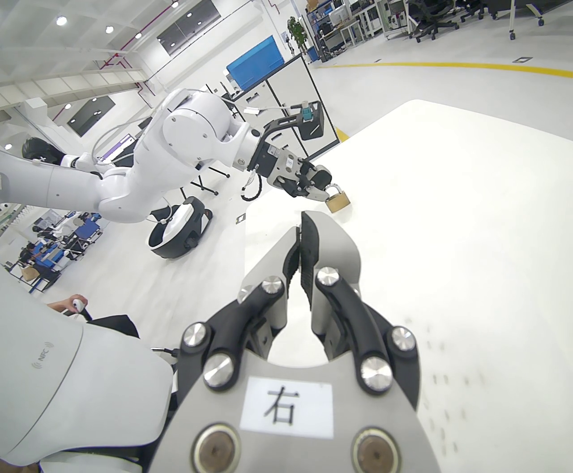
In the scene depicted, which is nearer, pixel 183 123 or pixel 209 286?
pixel 183 123

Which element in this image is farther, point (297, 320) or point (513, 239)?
point (297, 320)

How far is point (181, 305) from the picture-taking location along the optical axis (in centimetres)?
174.2

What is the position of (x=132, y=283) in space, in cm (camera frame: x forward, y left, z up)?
(246.8, 188.5, -71.7)

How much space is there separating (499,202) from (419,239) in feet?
0.362

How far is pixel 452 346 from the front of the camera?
20.4cm

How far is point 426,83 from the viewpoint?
7.065ft

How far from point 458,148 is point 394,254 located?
0.241 metres

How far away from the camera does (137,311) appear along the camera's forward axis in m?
2.005

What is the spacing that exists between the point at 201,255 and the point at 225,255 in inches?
14.82

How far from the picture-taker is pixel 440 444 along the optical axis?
16.1 cm

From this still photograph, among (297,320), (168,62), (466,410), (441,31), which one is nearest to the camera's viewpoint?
(466,410)

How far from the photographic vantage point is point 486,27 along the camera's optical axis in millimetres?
2301

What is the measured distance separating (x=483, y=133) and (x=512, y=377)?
0.381 meters

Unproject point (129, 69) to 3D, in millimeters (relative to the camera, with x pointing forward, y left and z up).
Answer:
(4880, 3940, 3784)

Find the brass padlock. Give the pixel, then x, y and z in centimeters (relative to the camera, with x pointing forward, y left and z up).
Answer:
(337, 199), at (42.8, -9.6, 4.8)

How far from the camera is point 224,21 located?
15.501 feet

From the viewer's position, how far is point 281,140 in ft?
7.183
